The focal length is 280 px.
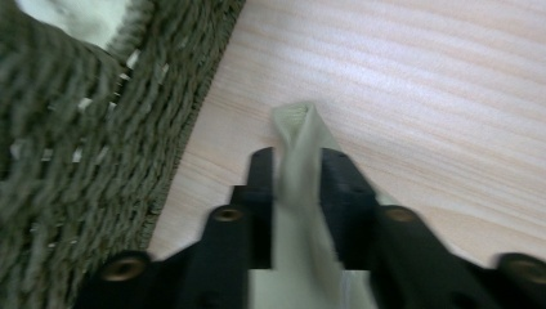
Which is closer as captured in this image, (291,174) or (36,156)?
(36,156)

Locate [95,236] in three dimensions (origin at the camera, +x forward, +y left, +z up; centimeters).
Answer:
(10.4, 6.6, -3.1)

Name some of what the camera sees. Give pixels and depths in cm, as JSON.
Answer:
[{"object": "sock", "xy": [296, 160], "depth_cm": 12.8}]

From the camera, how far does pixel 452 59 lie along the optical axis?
0.135 meters

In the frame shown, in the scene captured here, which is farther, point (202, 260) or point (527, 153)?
point (527, 153)

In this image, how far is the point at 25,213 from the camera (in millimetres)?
71

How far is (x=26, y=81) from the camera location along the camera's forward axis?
0.192 ft

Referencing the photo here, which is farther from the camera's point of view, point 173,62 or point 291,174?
point 291,174

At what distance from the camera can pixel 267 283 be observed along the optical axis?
0.440 feet

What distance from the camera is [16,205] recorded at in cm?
6.8

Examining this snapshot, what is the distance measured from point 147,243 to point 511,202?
183mm

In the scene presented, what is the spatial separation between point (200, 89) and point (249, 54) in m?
0.032

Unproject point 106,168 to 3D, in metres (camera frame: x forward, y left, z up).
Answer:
(0.094, 0.056, -0.005)

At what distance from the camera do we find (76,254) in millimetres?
97

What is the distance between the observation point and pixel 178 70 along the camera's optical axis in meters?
0.113

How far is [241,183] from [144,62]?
76 mm

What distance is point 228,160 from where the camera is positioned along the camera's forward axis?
0.486ft

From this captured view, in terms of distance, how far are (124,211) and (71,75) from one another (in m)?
0.065
